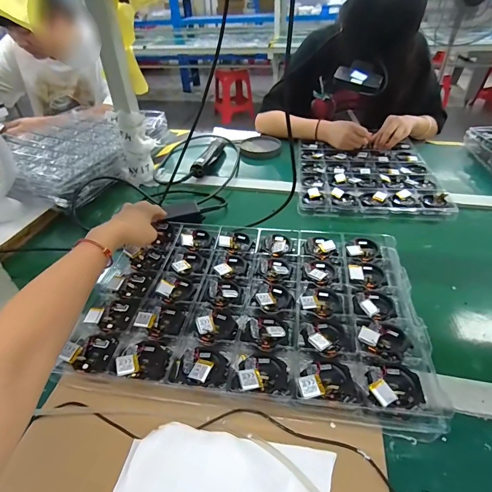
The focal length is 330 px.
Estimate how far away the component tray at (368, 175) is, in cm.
77.9
